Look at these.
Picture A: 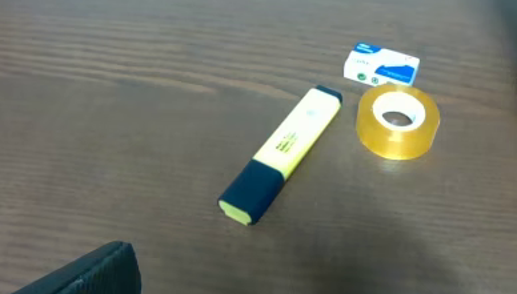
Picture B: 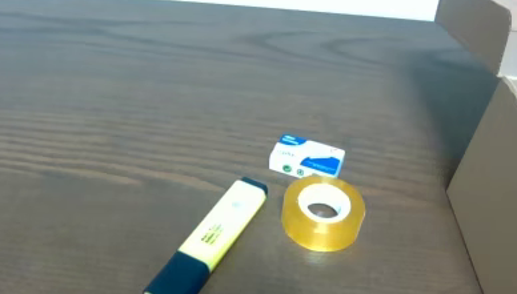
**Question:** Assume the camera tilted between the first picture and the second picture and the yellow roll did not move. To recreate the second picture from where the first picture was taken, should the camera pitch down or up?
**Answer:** up

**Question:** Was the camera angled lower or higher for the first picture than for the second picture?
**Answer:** lower

